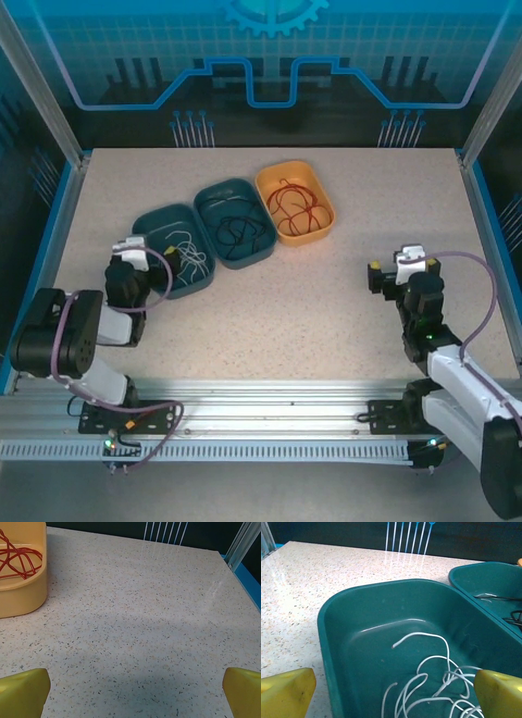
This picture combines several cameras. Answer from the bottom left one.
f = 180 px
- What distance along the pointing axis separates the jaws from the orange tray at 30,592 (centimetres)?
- 15.3 centimeters
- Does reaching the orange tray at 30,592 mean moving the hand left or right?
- left
